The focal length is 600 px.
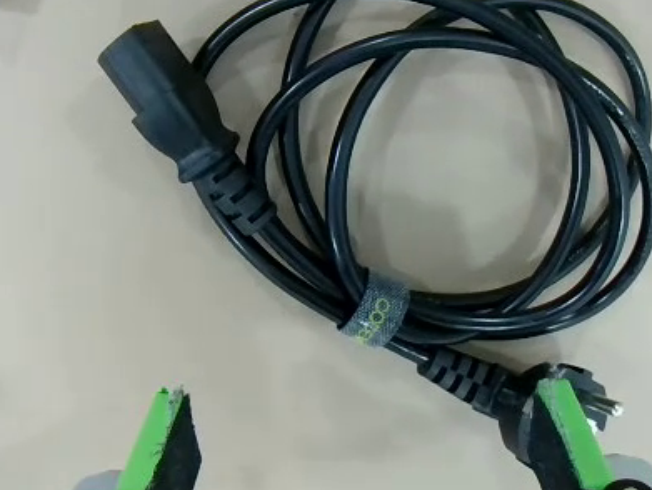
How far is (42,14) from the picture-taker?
16.6cm

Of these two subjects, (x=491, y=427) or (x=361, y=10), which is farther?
(x=491, y=427)

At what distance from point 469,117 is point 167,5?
0.326ft

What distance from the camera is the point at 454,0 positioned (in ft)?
0.495

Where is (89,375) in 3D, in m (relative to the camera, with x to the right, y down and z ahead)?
(-0.080, 0.044, 0.190)

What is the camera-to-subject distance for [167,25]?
0.171 m

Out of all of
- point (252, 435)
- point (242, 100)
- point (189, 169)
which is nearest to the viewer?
point (189, 169)

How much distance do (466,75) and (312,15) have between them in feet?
0.167

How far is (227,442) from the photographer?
7.79 inches

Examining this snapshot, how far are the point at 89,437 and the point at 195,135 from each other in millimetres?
116

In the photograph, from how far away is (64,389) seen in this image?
0.625 ft

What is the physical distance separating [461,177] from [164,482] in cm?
12.5

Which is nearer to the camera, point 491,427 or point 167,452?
point 167,452

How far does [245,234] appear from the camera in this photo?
169 mm

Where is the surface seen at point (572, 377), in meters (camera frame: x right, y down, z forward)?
(0.076, 0.041, 0.172)

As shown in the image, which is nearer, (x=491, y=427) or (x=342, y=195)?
(x=342, y=195)

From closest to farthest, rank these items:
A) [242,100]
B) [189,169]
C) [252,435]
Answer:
[189,169], [242,100], [252,435]

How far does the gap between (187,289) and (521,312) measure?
0.344ft

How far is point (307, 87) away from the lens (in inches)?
6.43

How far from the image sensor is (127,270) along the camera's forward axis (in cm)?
18.4

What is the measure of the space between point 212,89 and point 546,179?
0.359 feet

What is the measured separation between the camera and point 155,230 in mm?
182

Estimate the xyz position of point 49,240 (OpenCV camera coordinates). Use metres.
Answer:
(-0.089, -0.001, 0.180)
